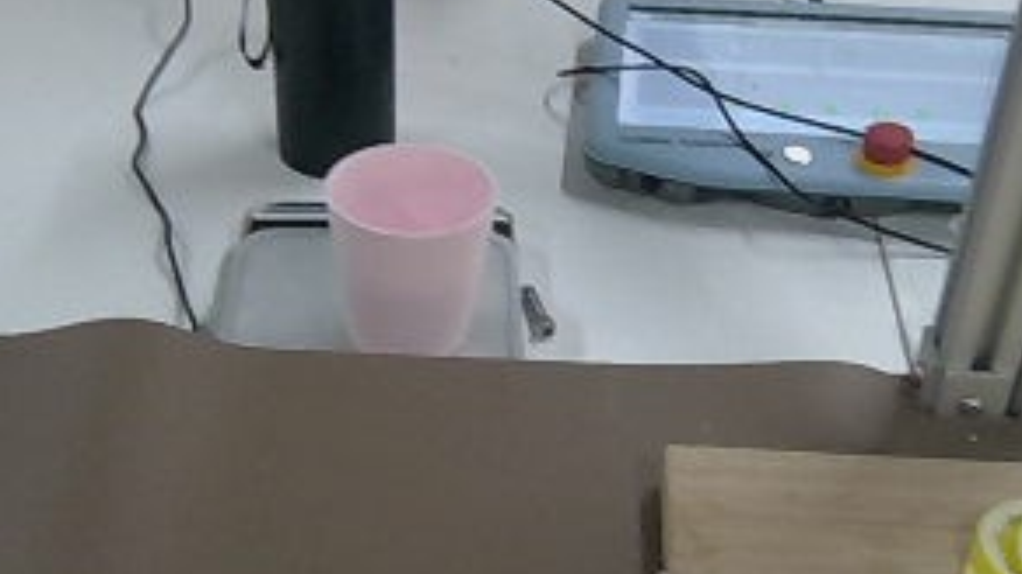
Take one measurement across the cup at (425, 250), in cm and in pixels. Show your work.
Physical size ~ 6.4 cm
Edges: (337, 250), (484, 250)
Size in pixels = 484 - 337 = 147 px
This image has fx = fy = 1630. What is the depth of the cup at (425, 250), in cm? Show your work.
Depth = focal length * physical size / size in pixels = 1630 * 6.4 / 147 = 71.0 cm
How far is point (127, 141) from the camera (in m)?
0.971
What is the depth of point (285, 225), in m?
0.860
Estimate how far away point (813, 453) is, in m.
0.597
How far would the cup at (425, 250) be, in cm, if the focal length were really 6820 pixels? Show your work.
Depth = focal length * physical size / size in pixels = 6820 * 6.4 / 147 = 296.9 cm
